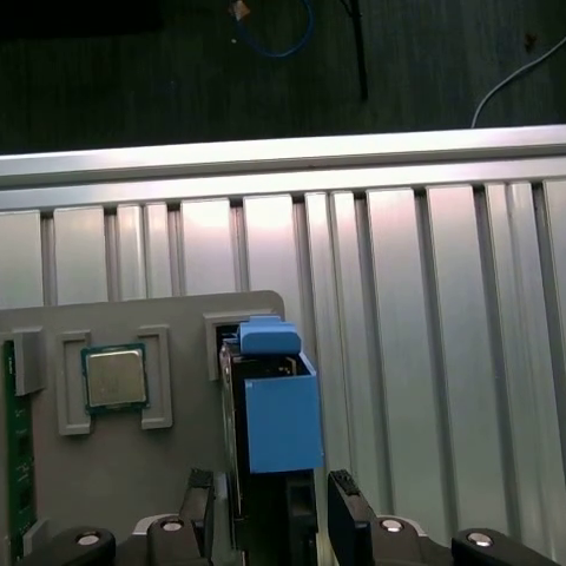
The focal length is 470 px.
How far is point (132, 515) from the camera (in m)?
0.269
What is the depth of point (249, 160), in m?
0.292
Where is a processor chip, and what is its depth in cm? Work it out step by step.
Pixel: (113, 368)
Opposite edges: (111, 346), (117, 410)
Apparent span = √((117 − 111)² + (410 − 346)²) = 64 px
True span ≈ 3.6 cm
Depth = focal length × true span ÷ apparent span = 470 × 3.6 ÷ 64 = 26.4 cm
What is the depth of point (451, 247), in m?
0.297
